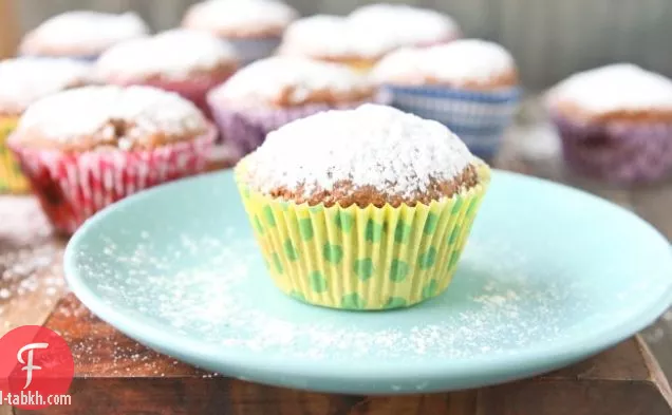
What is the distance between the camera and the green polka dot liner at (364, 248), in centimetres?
36.5cm.
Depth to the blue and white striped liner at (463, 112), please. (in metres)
0.531m.
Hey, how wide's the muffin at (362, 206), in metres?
0.067m.
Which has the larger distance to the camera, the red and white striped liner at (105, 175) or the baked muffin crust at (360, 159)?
The red and white striped liner.
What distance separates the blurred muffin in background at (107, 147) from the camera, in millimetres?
430mm.
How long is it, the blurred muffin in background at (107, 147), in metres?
0.067m.
